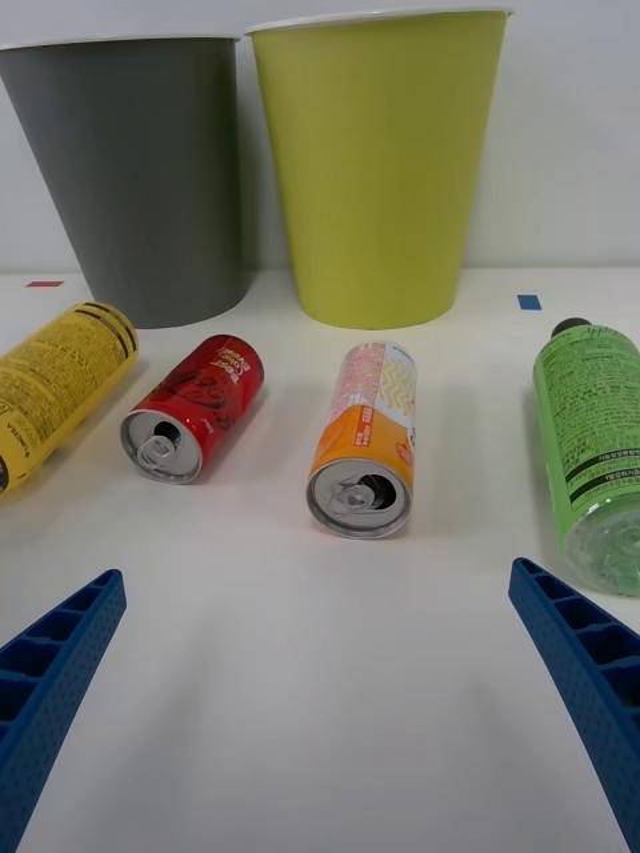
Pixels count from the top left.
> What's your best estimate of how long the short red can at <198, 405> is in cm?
approx. 11.1 cm
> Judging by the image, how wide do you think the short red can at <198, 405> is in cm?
approx. 5.1 cm
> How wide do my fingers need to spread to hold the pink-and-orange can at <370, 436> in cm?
approx. 4.8 cm
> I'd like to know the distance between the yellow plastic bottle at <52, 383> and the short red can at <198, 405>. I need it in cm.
approx. 10.2 cm
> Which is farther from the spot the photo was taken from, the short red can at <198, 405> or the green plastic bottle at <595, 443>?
the short red can
